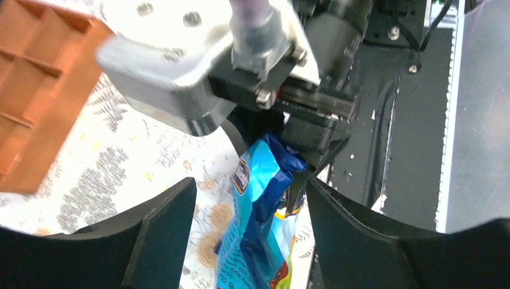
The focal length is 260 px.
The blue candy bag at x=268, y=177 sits 2 centimetres from the gripper's fingertips.
